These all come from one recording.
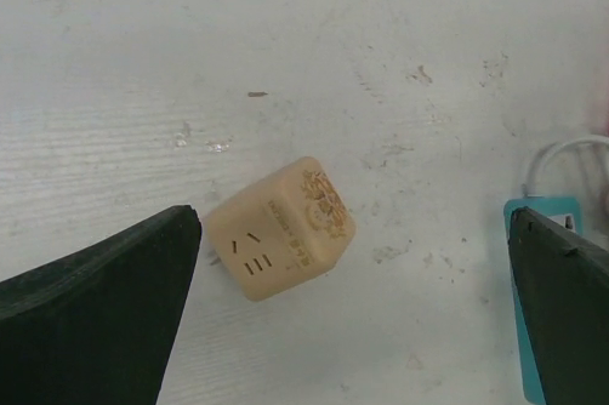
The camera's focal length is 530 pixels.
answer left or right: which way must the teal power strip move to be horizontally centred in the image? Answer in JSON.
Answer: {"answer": "left"}
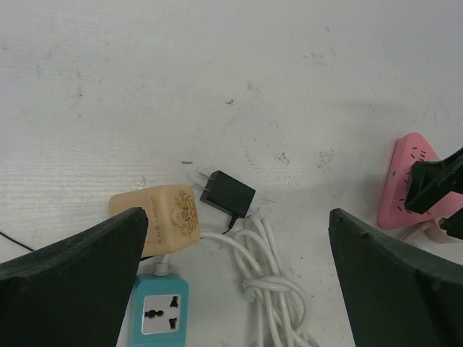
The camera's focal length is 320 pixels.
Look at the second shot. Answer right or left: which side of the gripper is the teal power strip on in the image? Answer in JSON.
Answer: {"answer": "left"}
